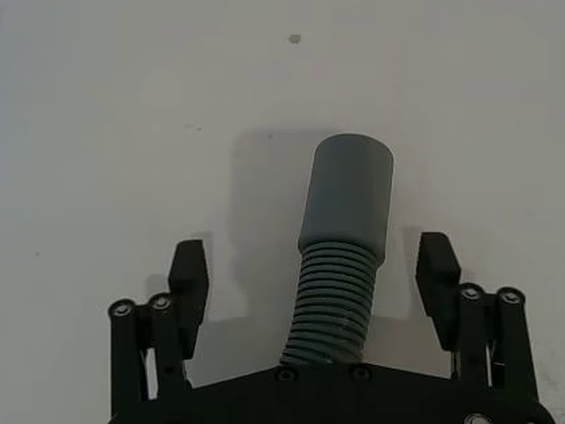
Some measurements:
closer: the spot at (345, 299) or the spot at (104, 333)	the spot at (345, 299)
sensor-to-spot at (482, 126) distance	19.4 centimeters
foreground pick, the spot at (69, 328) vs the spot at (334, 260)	the spot at (334, 260)
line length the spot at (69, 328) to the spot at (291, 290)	8.0 centimeters
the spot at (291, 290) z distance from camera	18.0 centimeters
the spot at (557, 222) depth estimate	17.4 centimeters
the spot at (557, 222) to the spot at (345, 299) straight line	7.8 centimeters
